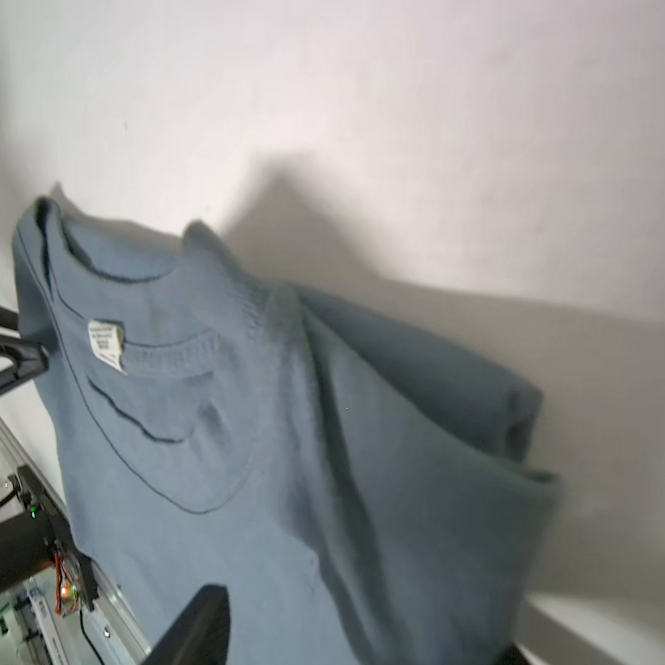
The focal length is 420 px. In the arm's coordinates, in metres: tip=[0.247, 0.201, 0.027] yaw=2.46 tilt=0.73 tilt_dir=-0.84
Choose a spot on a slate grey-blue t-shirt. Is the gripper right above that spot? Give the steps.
Slate grey-blue t-shirt: pixel (382, 529)
Spot straight below the gripper: (381, 555)
Gap right in the picture ≈ 0.011 m
Gap up in the picture ≈ 0.024 m
Picture right, in the arm's axes = (cos(yaw), sin(yaw)) = (cos(2.46), sin(2.46)) = (-0.777, 0.630)
Picture up, in the arm's axes = (-sin(yaw), cos(yaw)) = (-0.630, -0.777)
Move = gap right × picture right + gap up × picture up = 0.011 × (-0.777, 0.630) + 0.024 × (-0.630, -0.777) = (-0.024, -0.012) m
New position = tip + move = (0.247, 0.201) + (-0.024, -0.012) = (0.223, 0.189) m
Length of the move = √((-0.024)² + (-0.012)²) = 0.027 m
Lined up (within 0.02 m)? 0.027 ≥ 0.02, so no
